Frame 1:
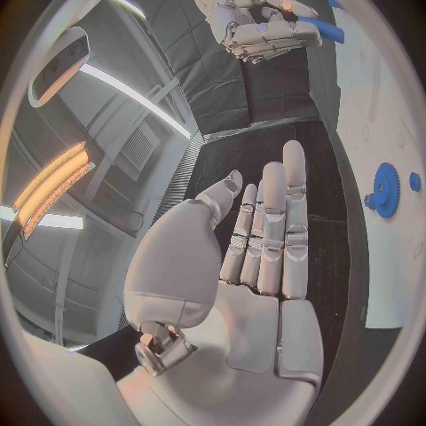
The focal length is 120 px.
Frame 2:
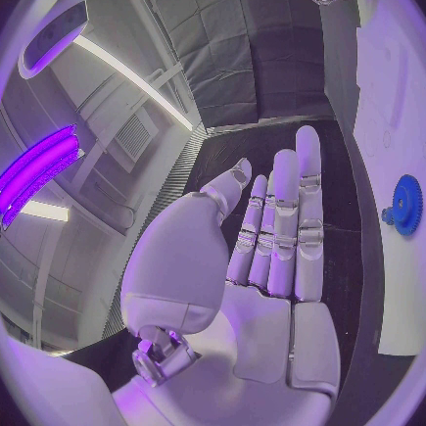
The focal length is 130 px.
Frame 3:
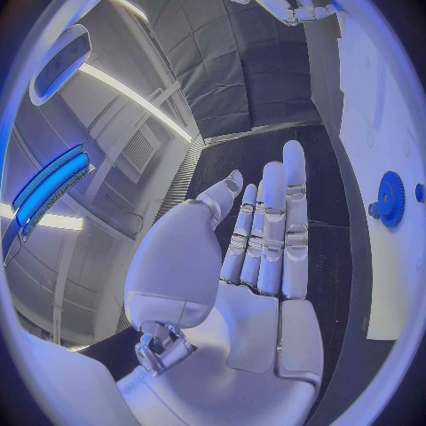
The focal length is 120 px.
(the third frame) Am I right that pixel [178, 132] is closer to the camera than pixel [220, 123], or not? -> Nope
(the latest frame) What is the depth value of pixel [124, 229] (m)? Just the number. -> 1.27
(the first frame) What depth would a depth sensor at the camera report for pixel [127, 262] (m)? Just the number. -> 1.24
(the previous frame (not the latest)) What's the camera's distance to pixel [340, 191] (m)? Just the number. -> 0.58
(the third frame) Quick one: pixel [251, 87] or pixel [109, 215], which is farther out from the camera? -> pixel [109, 215]
